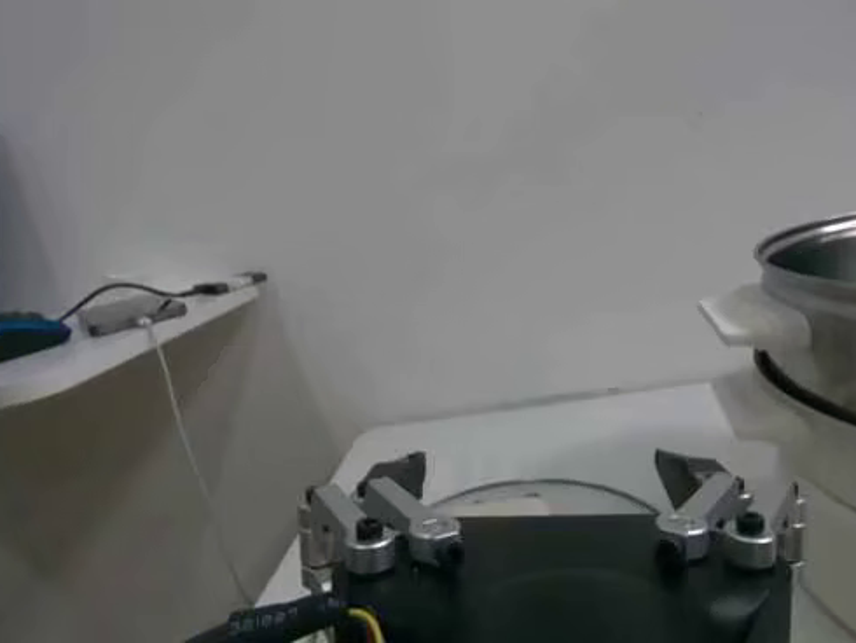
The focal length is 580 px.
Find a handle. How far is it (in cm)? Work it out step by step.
Pixel: (753, 320)
Opposite edges: (704, 316), (802, 316)
Apparent span = 802 − 704 = 98 px
Physical span ≈ 5.7 cm
Depth = focal length × physical span / apparent span = 580 × 5.7 / 98 = 33.7 cm
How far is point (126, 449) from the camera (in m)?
0.767
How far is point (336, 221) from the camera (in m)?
0.685
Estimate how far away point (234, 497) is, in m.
0.791
